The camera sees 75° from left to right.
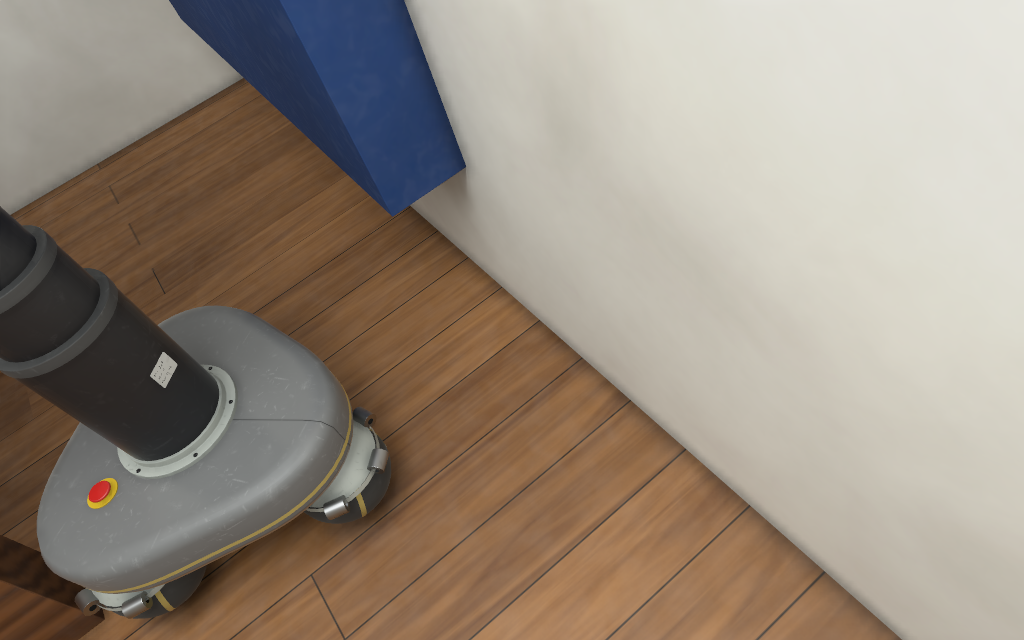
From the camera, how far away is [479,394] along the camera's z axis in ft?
4.102

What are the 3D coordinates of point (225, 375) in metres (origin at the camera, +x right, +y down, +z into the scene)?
(-0.457, 0.089, 1.065)

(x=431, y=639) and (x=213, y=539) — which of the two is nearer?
(x=213, y=539)

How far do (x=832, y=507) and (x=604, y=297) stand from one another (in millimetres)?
394

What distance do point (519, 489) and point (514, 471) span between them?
0.035m

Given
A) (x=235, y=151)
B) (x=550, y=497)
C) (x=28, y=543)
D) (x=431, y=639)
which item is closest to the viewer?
(x=431, y=639)

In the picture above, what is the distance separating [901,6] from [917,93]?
0.165 ft

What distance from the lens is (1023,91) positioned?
331mm

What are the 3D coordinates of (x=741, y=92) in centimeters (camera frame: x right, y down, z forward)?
(16.8, -16.7, 48.9)

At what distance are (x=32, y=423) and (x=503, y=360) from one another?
1090 millimetres

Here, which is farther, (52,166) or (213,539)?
(52,166)

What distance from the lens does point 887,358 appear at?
0.540 metres

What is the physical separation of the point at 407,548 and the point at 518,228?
55.6 centimetres

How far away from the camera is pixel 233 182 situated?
6.237 feet

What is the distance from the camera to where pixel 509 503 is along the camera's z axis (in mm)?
1103

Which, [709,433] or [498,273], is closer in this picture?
[709,433]

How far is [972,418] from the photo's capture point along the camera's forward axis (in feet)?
1.651

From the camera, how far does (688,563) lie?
3.209 ft

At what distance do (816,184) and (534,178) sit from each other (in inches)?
18.44

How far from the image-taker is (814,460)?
75.0 centimetres

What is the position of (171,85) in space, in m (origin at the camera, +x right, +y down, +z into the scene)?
(-1.105, -0.761, 2.167)

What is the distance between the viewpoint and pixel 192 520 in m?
0.922

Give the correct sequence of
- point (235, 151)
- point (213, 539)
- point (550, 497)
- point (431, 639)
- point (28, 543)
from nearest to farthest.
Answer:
point (213, 539) → point (431, 639) → point (550, 497) → point (28, 543) → point (235, 151)
